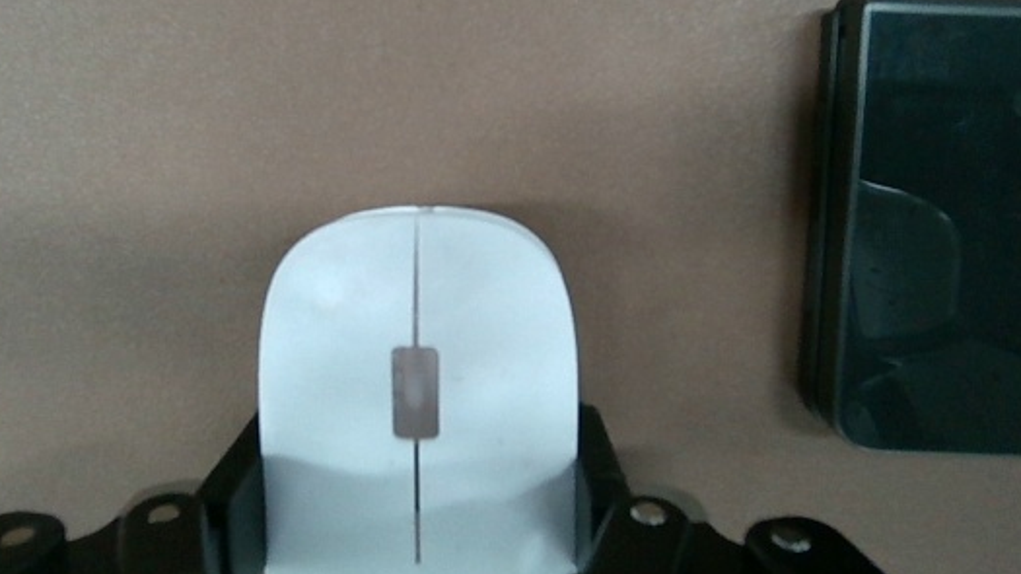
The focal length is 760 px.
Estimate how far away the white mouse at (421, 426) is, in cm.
13.3
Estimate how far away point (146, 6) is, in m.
0.15
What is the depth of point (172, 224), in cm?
14.9
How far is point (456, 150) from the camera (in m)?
0.15
